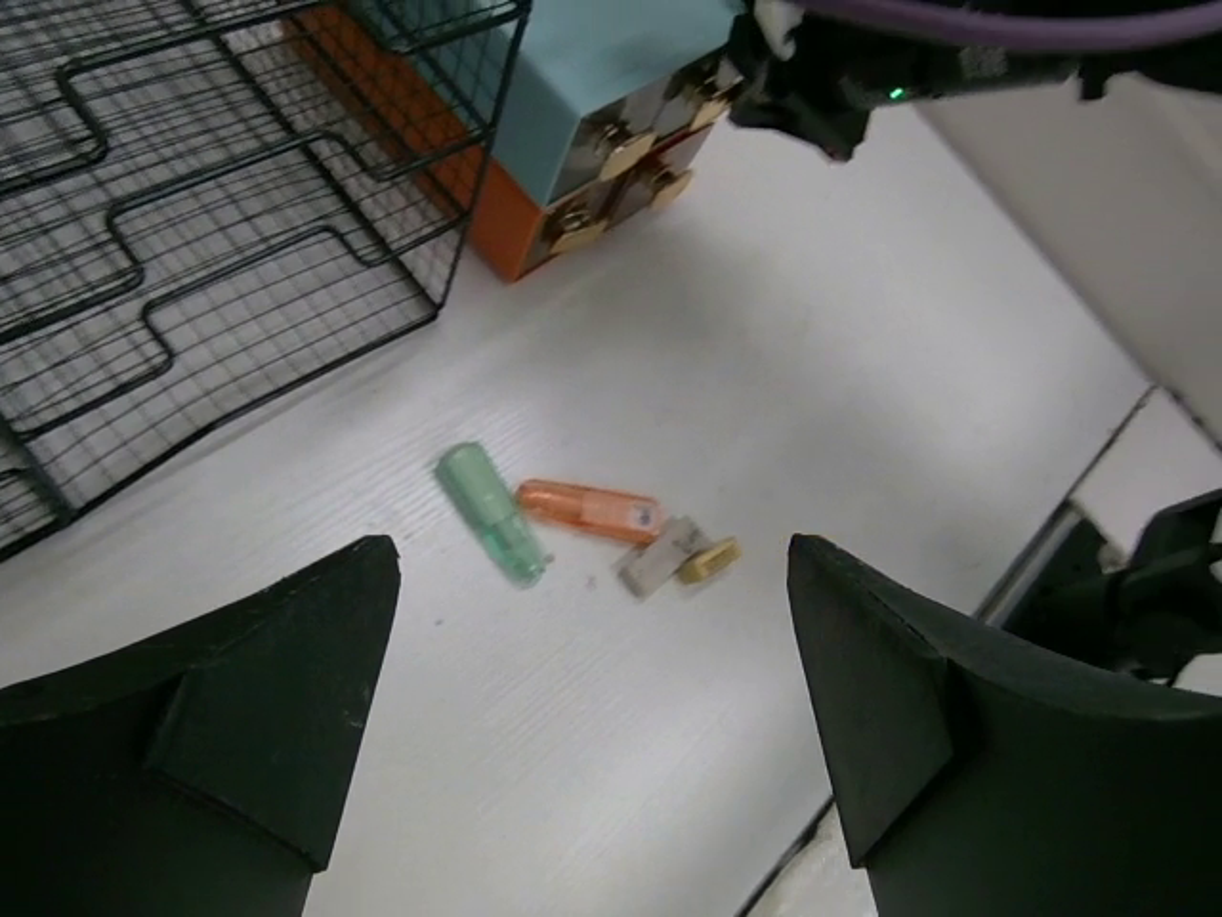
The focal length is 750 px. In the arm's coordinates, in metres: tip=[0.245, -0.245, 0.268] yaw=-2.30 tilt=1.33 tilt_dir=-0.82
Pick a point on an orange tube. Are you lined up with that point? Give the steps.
Orange tube: pixel (613, 514)
Spot straight below the gripper: (426, 704)
Error right in the picture: about 0.094 m
Error up in the picture: about 0.107 m
Picture right, in the arm's axes = (cos(yaw), sin(yaw)) = (cos(-2.30), sin(-2.30)) = (-0.666, -0.746)
Picture up, in the arm's axes = (-sin(yaw), cos(yaw)) = (0.746, -0.666)
Move = error right * picture right + error up * picture up = 0.094 * (-0.666, -0.746) + 0.107 * (0.746, -0.666) = (0.017, -0.141) m
New position = tip + move = (0.245, -0.245) + (0.017, -0.141) = (0.262, -0.386) m
Distance to move = sqrt(0.017^2 + (-0.141)^2) = 0.142 m
Lined up (within 0.02 m)? 0.142 >= 0.02, so no
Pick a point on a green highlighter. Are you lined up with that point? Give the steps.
Green highlighter: pixel (468, 478)
Spot straight below the gripper: (426, 704)
Error right in the picture: about 0.009 m
Error up in the picture: about 0.117 m
Picture right, in the arm's axes = (cos(yaw), sin(yaw)) = (cos(-2.30), sin(-2.30)) = (-0.666, -0.746)
Picture up, in the arm's axes = (-sin(yaw), cos(yaw)) = (0.746, -0.666)
Move = error right * picture right + error up * picture up = 0.009 * (-0.666, -0.746) + 0.117 * (0.746, -0.666) = (0.081, -0.085) m
New position = tip + move = (0.245, -0.245) + (0.081, -0.085) = (0.326, -0.330) m
Distance to move = sqrt(0.081^2 + (-0.085)^2) = 0.117 m
Lined up (within 0.02 m)? 0.117 >= 0.02, so no
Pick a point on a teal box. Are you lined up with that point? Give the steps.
Teal box: pixel (617, 75)
Spot straight below the gripper: (426, 704)
Error right in the picture: about 0.046 m
Error up in the picture: about 0.283 m
Picture right, in the arm's axes = (cos(yaw), sin(yaw)) = (cos(-2.30), sin(-2.30)) = (-0.666, -0.746)
Picture up, in the arm's axes = (-sin(yaw), cos(yaw)) = (0.746, -0.666)
Move = error right * picture right + error up * picture up = 0.046 * (-0.666, -0.746) + 0.283 * (0.746, -0.666) = (0.180, -0.223) m
New position = tip + move = (0.245, -0.245) + (0.180, -0.223) = (0.425, -0.468) m
Distance to move = sqrt(0.180^2 + (-0.223)^2) = 0.287 m
Lined up (within 0.02 m)? 0.287 >= 0.02, so no
